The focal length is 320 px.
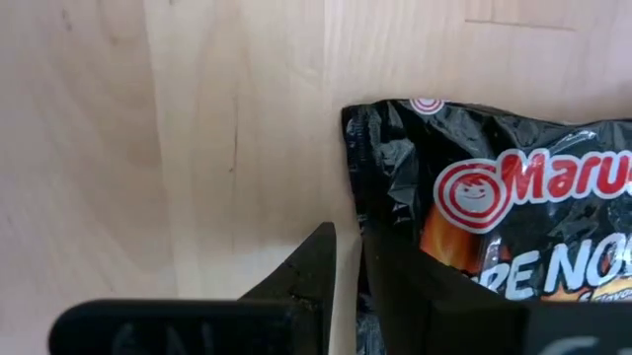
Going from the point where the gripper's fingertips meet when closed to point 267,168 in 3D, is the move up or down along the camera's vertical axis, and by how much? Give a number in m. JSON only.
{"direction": "up", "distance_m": 0.022}

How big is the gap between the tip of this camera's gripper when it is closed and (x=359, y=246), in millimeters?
6

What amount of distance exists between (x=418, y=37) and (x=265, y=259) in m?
0.083

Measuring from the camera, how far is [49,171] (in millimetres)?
81

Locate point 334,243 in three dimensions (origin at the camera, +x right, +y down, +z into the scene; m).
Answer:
(0.005, 0.018, 0.089)

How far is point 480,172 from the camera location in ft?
0.274

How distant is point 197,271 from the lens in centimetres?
9.8

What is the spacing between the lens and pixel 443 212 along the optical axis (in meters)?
0.087

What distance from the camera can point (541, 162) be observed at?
8.4 cm

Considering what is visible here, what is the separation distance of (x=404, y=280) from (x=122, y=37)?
88 mm

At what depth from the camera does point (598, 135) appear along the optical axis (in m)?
0.088

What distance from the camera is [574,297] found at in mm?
93

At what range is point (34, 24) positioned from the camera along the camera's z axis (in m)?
0.072

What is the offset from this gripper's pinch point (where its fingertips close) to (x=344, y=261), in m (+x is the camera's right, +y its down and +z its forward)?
(-0.001, 0.010, 0.001)

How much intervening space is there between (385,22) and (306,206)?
0.059 meters

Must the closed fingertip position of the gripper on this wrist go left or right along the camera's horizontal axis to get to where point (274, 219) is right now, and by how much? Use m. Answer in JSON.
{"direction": "left", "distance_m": 0.024}

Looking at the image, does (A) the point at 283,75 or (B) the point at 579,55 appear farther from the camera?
(B) the point at 579,55

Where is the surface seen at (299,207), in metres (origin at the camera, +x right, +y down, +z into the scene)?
(-0.005, 0.009, 0.101)

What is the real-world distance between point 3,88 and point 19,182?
2.3 centimetres

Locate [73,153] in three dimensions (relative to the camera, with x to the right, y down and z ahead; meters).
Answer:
(-0.063, -0.007, 0.081)

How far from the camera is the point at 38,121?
78 mm

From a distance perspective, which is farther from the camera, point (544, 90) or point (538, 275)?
point (544, 90)

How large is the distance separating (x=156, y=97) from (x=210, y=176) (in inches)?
0.98

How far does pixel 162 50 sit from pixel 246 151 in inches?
1.30
